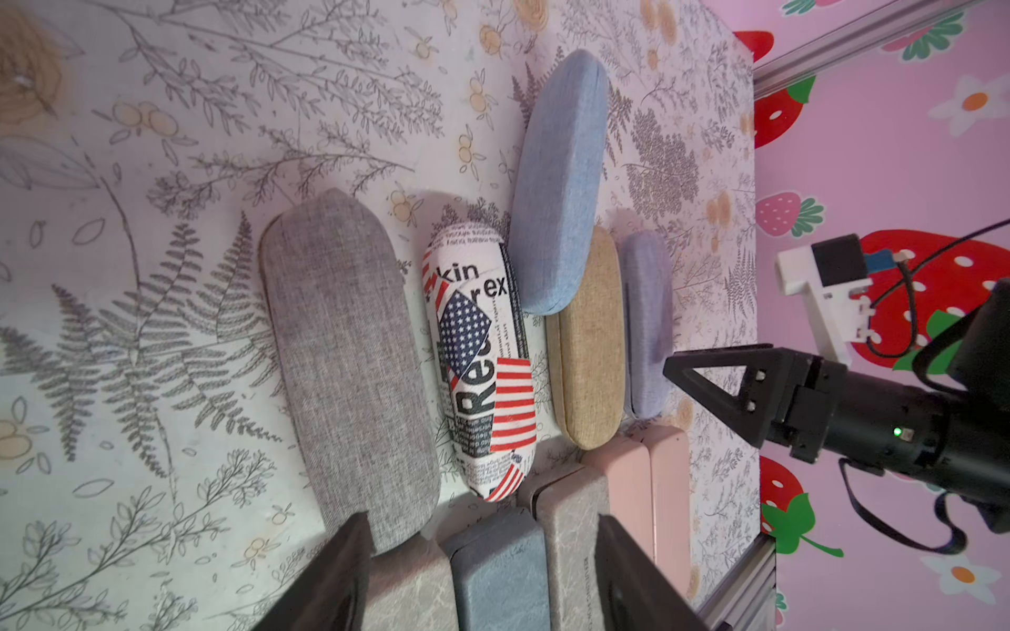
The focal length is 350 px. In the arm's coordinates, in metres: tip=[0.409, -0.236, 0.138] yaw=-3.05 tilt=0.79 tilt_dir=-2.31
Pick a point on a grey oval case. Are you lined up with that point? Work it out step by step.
Grey oval case: at (350, 355)
Spot straight below the gripper: (381, 448)
Offset right in the picture ~ -0.014 m
Offset up in the picture ~ 0.041 m
Picture right, in the arm's axes = (cos(yaw), sin(yaw)) = (cos(-3.05), sin(-3.05)) = (-0.996, -0.091)
Picture up, in the arm's axes = (-sin(yaw), cos(yaw)) = (0.091, -0.996)
Move = offset right * picture right + offset up * picture up = -0.014 * (-0.996, -0.091) + 0.041 * (0.091, -0.996) = (0.018, -0.040) m
New position = tip + move = (0.409, -0.236) + (0.018, -0.040) = (0.427, -0.276) m
Length of the move = sqrt(0.018**2 + (-0.040)**2) = 0.044 m
Lined up (within 0.02 m)? 0.044 >= 0.02, so no
